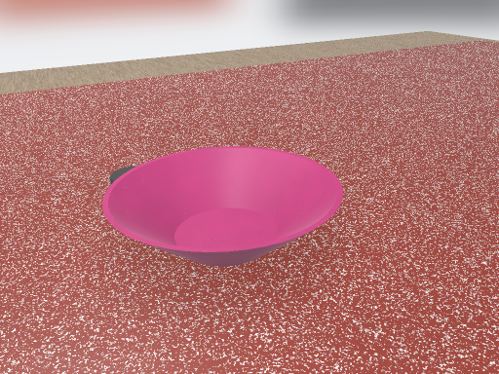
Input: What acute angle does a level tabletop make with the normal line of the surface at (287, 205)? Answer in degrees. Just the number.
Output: 48
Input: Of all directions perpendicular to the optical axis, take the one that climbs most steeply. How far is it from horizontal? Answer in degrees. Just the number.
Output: 65
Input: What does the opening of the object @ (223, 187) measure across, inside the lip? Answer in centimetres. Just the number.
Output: 13.9
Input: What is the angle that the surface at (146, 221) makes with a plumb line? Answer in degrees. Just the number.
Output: 48
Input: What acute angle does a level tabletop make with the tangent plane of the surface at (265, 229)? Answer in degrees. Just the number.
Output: 0
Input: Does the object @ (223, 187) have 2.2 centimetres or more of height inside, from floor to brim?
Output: yes
